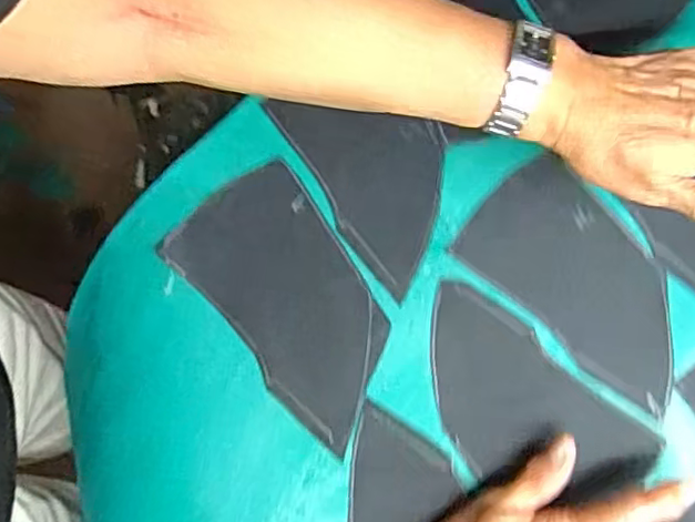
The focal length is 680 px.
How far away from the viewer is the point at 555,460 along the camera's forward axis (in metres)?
0.380

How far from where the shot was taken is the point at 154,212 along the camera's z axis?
1.528 ft

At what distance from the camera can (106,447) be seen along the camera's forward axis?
0.474 meters

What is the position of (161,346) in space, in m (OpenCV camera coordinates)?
(-0.118, 0.054, 0.465)

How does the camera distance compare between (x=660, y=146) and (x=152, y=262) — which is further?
(x=152, y=262)

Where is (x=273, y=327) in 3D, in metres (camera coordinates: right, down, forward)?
(-0.045, 0.041, 0.443)

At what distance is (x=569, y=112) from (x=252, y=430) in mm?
270

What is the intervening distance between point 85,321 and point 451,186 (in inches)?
10.29

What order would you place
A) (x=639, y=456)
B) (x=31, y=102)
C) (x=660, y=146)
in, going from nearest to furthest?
(x=660, y=146) → (x=639, y=456) → (x=31, y=102)

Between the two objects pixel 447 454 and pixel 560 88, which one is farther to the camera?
pixel 447 454

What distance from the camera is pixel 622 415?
1.312ft

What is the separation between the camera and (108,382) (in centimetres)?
47.9

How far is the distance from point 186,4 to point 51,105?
116.1 cm

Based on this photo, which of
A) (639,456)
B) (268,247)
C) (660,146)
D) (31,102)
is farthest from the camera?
(31,102)

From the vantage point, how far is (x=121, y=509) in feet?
1.508

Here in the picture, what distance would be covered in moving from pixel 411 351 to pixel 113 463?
20.7 cm

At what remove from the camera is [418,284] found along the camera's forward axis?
0.427 meters

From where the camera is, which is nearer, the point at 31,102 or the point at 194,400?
the point at 194,400

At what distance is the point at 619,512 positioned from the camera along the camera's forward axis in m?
0.360

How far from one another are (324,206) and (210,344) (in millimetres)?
113

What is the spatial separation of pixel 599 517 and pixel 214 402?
0.787 feet

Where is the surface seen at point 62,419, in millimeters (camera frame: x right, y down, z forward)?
(-265, 148, 693)

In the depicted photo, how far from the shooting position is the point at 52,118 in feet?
4.355
